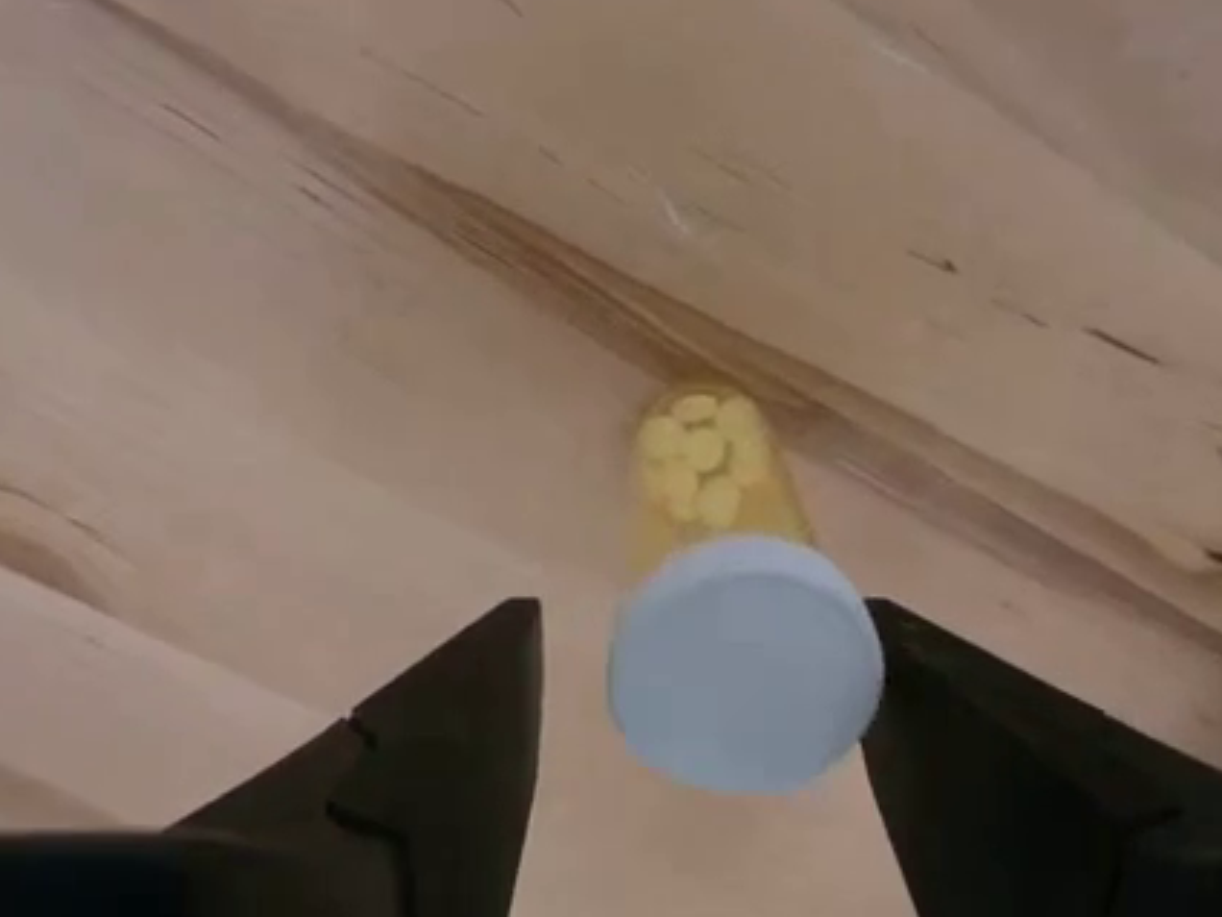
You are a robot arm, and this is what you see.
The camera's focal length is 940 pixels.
Q1. What distance is the white cap from the camera at? Measure in cm. Answer in JSON.
A1. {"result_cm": 9}

Q2. the white cap broader than 6 cm
Answer in JSON.
A2. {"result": false}

